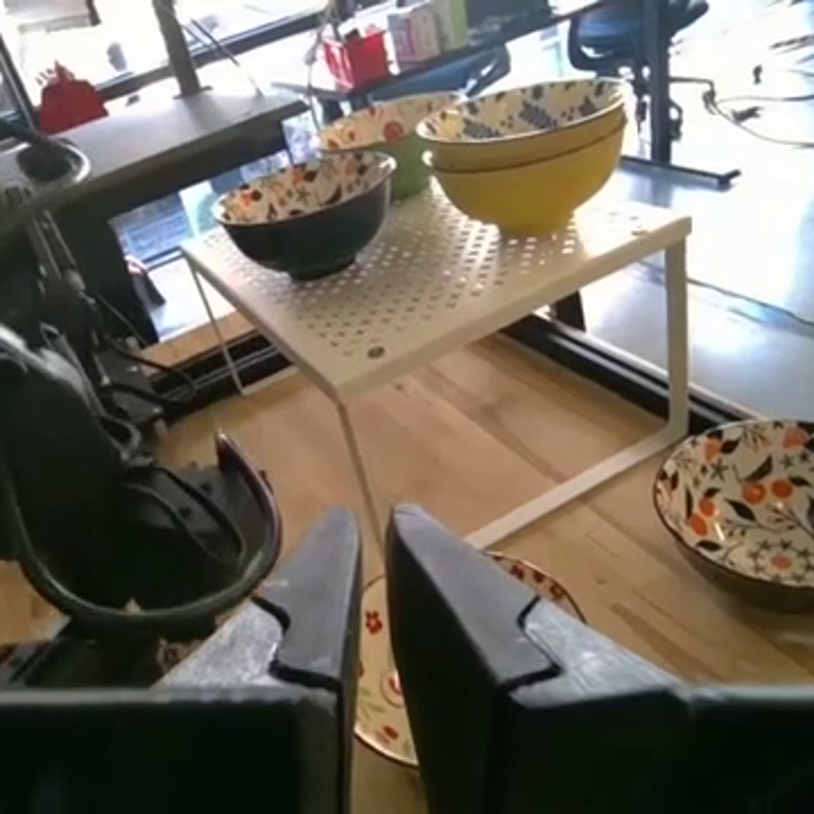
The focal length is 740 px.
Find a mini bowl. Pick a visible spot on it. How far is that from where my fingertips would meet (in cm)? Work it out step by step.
Where the fingertips would meet: pixel (378, 533), depth ≈ 10.9 cm
Mini bowl: pixel (301, 218), depth ≈ 43.0 cm
Forward = object depth - fingertip depth = 43.0 - 10.9 = 32.1 cm
Right of the fingertips ≈ -1.3 cm
Down from the fingertips ≈ -13.0 cm
Straight-line distance = sqrt(forward^2 + right^2 + down^2) = sqrt(32.1^2 + (-1.3)^2 + (-13.0)^2) = 34.7 cm
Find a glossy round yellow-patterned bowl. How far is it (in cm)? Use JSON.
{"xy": [527, 195], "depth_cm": 40.9}
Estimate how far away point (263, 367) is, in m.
0.725
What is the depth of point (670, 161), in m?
3.171
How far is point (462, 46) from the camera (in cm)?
227.9
